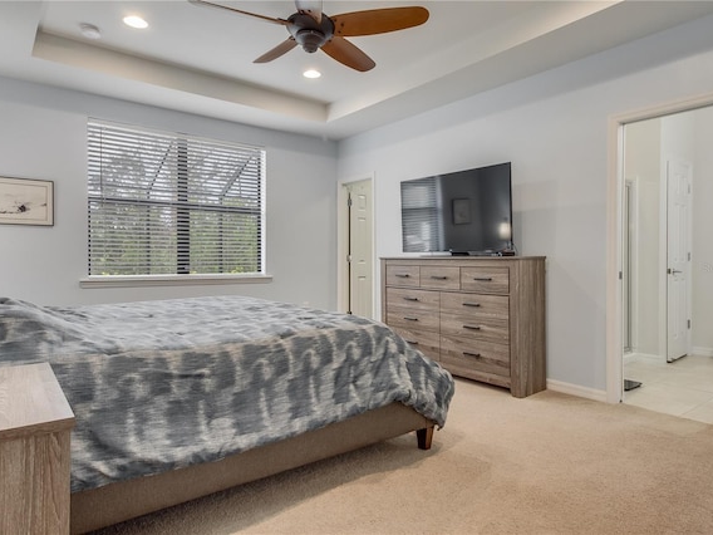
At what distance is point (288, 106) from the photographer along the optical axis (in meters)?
4.78

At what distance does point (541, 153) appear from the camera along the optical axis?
3.79 metres

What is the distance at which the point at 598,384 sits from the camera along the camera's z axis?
3.42 m

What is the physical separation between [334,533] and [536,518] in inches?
32.2

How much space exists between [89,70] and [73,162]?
90cm

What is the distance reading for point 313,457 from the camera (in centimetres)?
202

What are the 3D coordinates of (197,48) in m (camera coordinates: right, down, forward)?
(-1.31, -1.80, 3.65)

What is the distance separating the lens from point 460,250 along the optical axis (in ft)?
13.3

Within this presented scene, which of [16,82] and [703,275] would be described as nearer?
[16,82]

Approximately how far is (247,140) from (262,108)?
659 millimetres

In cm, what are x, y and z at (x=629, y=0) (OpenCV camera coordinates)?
(161, -157, 269)

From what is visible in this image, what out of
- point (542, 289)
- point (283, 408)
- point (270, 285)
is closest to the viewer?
point (283, 408)

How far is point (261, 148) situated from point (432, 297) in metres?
2.76

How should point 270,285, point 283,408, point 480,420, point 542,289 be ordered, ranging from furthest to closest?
1. point 270,285
2. point 542,289
3. point 480,420
4. point 283,408

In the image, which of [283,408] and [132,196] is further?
[132,196]

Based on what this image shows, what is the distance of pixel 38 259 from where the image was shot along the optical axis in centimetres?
388

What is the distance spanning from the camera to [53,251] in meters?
3.96

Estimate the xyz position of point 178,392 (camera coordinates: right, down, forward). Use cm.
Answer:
(-66, 46, 165)

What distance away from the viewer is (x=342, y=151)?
5895 millimetres

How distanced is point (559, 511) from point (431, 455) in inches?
26.9

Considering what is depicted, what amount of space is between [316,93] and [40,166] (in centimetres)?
268

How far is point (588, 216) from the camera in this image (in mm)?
3481

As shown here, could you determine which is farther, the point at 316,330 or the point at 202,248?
the point at 202,248
